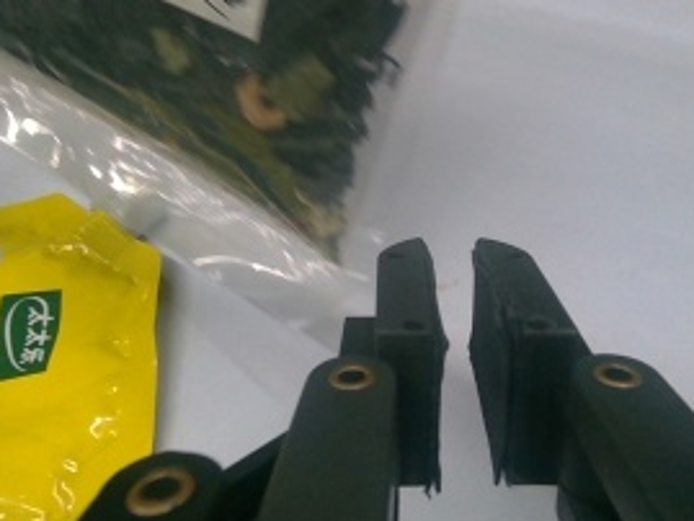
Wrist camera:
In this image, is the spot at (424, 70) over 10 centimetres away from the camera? Yes.
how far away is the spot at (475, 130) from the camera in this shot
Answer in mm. 253 millimetres.
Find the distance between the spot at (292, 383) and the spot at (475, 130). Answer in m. 0.143 metres.
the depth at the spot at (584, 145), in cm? 23.3 centimetres.
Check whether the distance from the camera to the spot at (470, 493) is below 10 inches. Yes.
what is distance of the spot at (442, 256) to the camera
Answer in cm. 20.7 centimetres.
